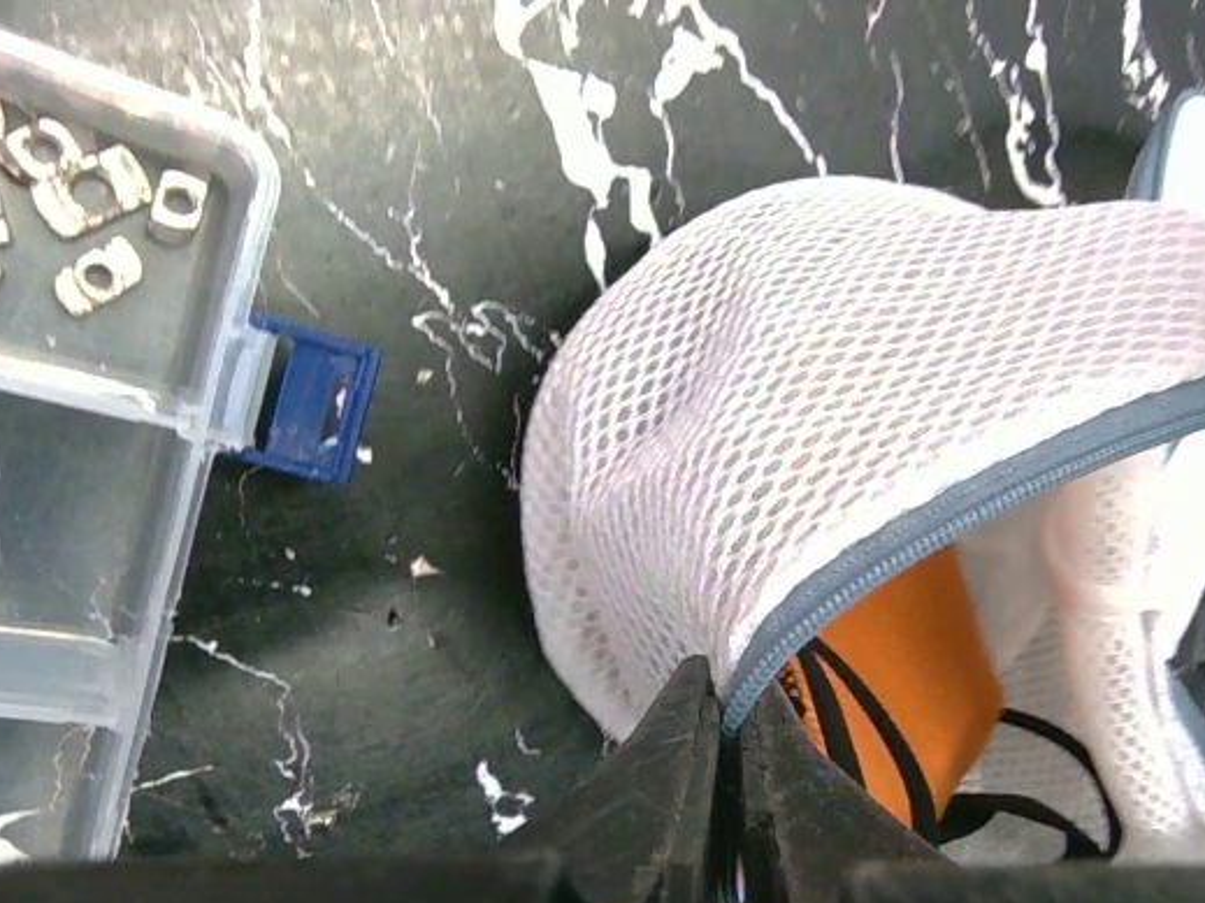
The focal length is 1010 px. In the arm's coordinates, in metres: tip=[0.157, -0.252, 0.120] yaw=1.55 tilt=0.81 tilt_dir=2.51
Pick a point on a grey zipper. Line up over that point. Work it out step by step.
Grey zipper: pixel (943, 516)
Spot straight below the gripper: (598, 609)
Offset right in the picture ≈ 0.007 m
Offset up in the picture ≈ 0.031 m
Picture right, in the arm's axes = (cos(yaw), sin(yaw)) = (cos(1.55), sin(1.55)) = (0.021, 1.000)
Picture up, in the arm's axes = (-sin(yaw), cos(yaw)) = (-1.000, 0.021)
Move = offset right × picture right + offset up × picture up = 0.007 × (0.021, 1.000) + 0.031 × (-1.000, 0.021) = (-0.031, 0.008) m
Target = tip + move = (0.157, -0.252) + (-0.031, 0.008) = (0.126, -0.244) m
Distance to move = √((-0.031)² + 0.008²) = 0.032 m
Lined up already (within 0.02 m)? 0.032 ≥ 0.02, so no
